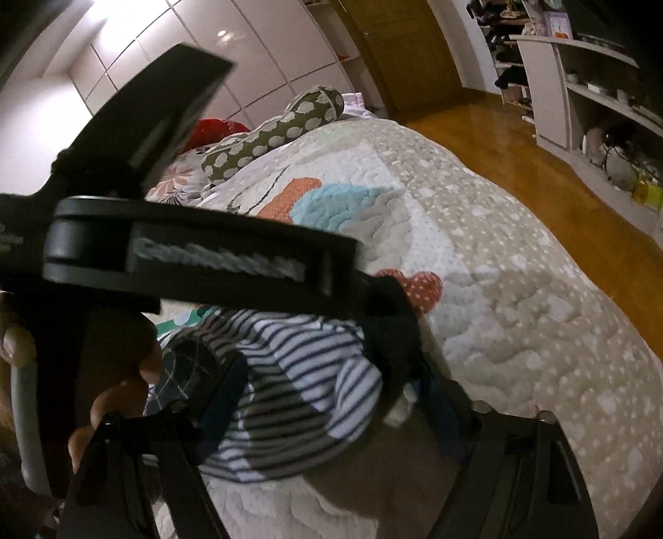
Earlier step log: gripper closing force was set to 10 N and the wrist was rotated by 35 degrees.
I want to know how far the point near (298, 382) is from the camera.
about 0.107 m
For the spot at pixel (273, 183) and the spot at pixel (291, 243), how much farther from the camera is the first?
about 0.295 m
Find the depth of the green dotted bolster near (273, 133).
about 0.537 m
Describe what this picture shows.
A hand holds a black gripper device over a bed with a light patterned quilt and some crumpled cloth, in a room with a wooden floor, a wooden door and shelves.
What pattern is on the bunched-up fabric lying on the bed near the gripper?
Dark and white stripes
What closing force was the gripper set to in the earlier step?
The gripper closing force was set to 10 N.
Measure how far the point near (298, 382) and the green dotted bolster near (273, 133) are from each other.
about 0.611 m
